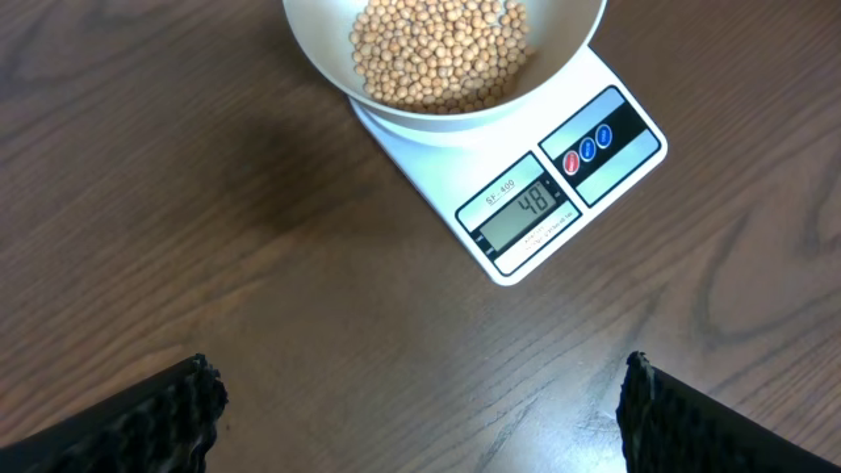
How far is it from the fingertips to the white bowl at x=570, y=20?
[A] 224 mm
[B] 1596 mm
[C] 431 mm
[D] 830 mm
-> A
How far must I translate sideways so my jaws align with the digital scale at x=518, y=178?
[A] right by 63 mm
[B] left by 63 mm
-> A
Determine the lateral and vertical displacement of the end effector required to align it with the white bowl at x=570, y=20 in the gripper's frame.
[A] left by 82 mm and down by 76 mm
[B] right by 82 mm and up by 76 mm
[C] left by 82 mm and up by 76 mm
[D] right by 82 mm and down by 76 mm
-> B
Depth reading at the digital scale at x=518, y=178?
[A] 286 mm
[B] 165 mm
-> A
